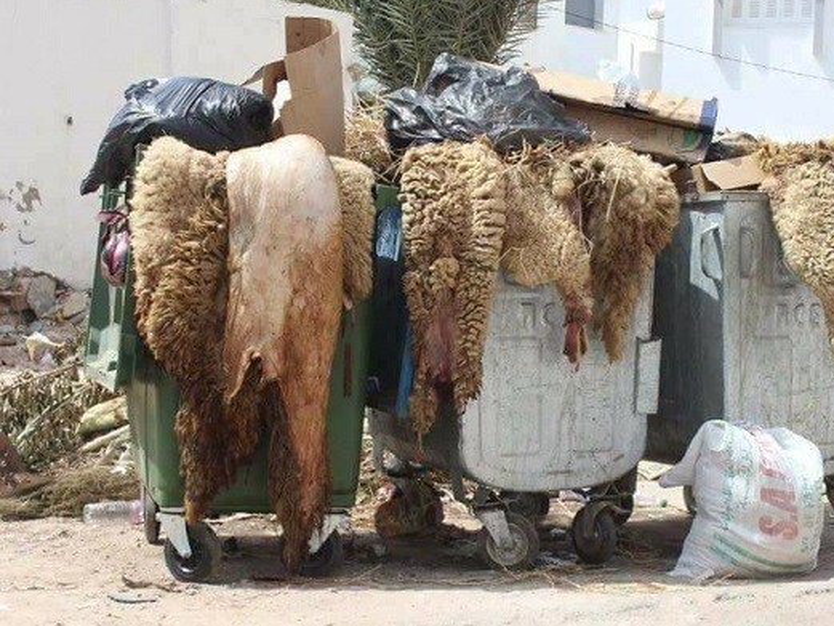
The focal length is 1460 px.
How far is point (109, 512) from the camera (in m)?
6.711
